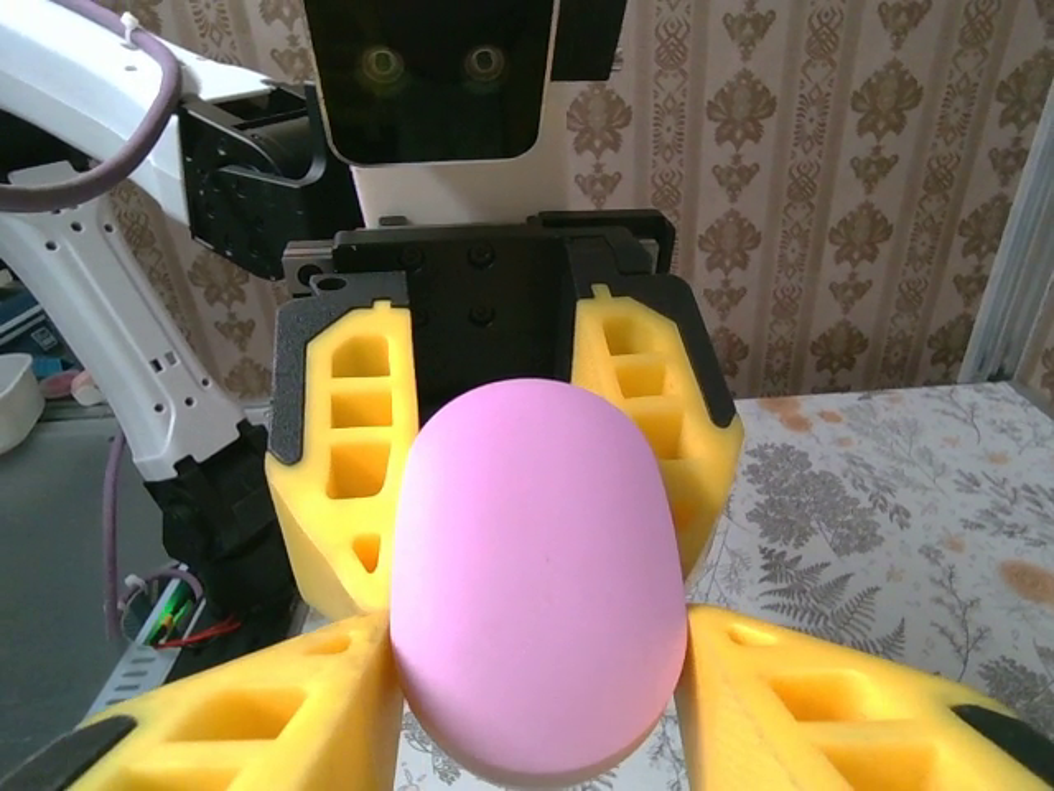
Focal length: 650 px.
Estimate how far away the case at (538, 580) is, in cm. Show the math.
Actual size ≈ 3.8 cm
Edge pixels: (391, 580), (682, 580)
Size in the image = 682 − 391 = 291 px
Depth = focal length × actual size ÷ size in the image = 650 × 3.8 ÷ 291 = 8.5 cm
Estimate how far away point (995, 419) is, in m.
0.649
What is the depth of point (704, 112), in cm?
63.3
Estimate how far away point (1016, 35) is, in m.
0.600
